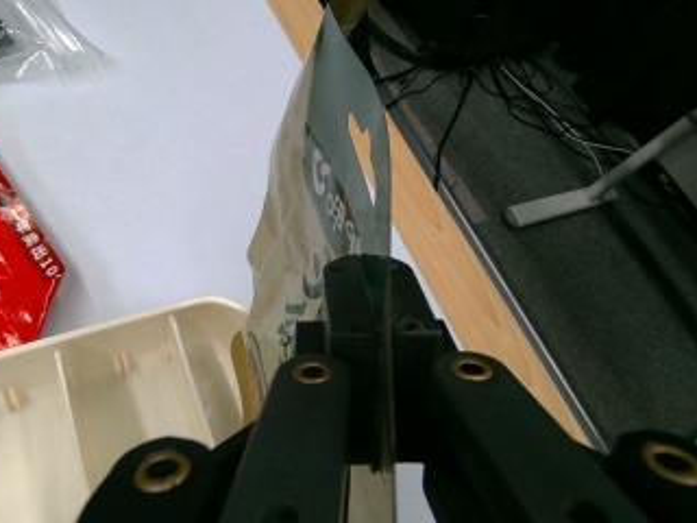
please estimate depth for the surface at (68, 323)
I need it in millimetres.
249 millimetres
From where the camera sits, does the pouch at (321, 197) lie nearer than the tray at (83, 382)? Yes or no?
yes
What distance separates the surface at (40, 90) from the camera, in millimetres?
306 millimetres
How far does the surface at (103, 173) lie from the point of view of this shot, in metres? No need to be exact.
0.30 metres
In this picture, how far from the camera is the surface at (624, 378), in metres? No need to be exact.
1.37 metres
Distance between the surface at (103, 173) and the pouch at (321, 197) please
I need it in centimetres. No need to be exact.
24 centimetres
